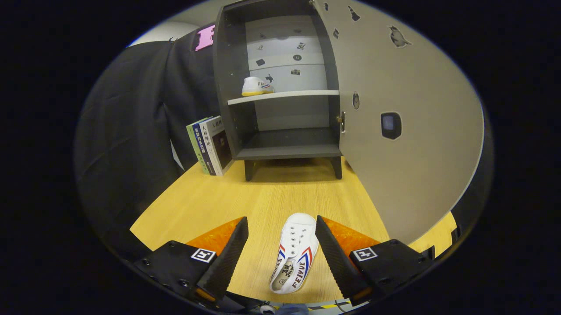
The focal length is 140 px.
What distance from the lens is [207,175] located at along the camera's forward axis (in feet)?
1.908

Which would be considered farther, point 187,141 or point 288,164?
point 187,141

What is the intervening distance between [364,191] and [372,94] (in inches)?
12.98

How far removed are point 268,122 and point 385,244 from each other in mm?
698

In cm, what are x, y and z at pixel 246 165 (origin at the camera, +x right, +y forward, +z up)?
(-13.3, 50.0, -0.8)

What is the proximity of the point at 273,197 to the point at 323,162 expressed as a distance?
0.262m

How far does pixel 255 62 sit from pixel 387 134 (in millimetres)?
647

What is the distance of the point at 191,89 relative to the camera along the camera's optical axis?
2.119ft

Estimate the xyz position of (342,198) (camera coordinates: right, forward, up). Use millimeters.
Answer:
(169, 381, -118)

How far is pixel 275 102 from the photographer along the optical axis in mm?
618

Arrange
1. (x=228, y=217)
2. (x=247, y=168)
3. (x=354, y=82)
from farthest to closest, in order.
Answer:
1. (x=247, y=168)
2. (x=228, y=217)
3. (x=354, y=82)

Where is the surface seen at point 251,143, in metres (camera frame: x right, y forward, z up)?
(-0.124, 0.540, 0.087)

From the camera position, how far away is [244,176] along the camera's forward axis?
54.5 centimetres

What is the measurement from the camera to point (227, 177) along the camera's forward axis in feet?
1.788

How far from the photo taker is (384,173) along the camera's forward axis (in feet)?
0.581

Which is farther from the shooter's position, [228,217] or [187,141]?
[187,141]

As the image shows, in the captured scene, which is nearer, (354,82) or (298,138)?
(354,82)

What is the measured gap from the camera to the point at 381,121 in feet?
0.555

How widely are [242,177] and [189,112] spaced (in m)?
0.643

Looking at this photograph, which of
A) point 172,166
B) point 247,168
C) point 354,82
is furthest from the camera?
point 172,166

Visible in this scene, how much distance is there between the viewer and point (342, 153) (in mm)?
392

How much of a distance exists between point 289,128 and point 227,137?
0.352 metres

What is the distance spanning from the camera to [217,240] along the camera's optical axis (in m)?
0.087
